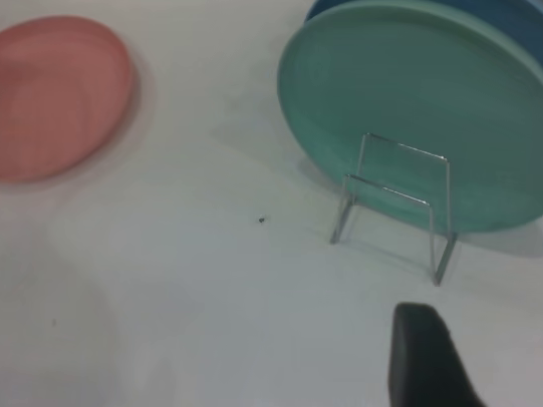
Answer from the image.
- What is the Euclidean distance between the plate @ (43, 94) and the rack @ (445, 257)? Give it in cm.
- Around 41.3 centimeters
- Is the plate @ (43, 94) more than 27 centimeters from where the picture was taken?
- Yes
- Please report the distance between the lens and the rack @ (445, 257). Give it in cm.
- Around 46.7 centimeters
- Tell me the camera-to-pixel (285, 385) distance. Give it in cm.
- Around 43.4 centimeters
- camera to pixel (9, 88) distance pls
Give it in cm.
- Around 61.8 centimeters
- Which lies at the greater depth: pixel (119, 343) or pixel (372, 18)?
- Pixel (119, 343)
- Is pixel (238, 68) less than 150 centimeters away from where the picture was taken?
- Yes
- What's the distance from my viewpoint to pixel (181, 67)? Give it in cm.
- Around 60.8 centimeters
